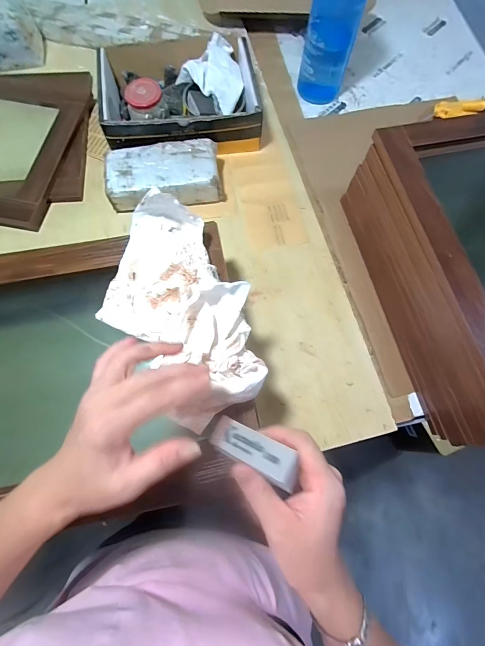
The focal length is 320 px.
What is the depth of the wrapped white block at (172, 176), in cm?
61.1
